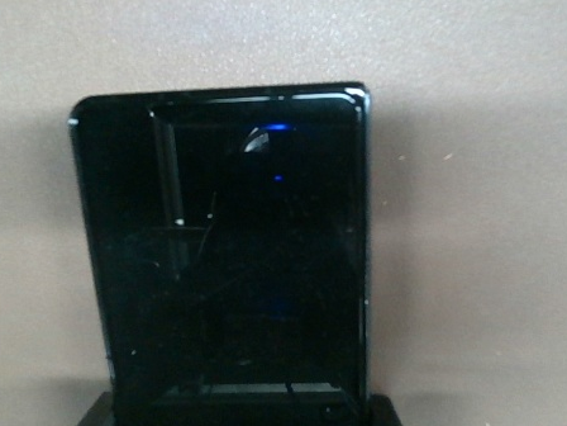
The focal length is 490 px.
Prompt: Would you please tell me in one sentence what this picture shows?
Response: A glossy black, rounded rectangular object with small blue lights or reflections stands upright on a dark base in front of a plain greyish-beige surface.

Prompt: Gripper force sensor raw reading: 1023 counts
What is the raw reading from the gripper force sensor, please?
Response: 1023 counts

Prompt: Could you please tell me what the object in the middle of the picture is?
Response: A glossy black rectangular device or panel

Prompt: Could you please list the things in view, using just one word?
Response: Device

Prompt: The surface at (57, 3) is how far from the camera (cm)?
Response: 12.5 cm

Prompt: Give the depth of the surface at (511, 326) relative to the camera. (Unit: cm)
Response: 13.7 cm

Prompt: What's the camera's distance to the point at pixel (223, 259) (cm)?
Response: 12.2 cm

